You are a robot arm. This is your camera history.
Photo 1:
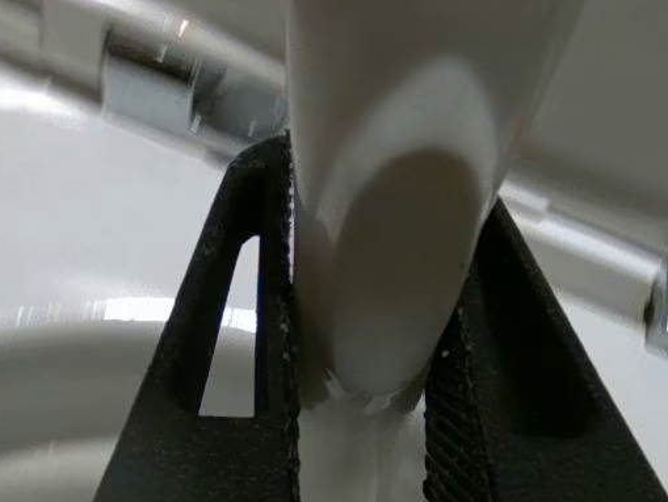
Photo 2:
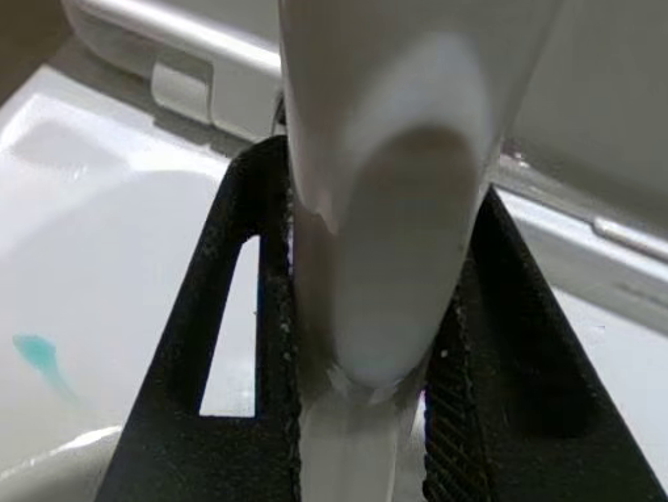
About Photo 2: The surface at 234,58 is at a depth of 0.233 metres.
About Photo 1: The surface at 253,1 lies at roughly 0.221 metres from the camera.
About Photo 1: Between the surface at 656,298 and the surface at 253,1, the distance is 0.136 metres.
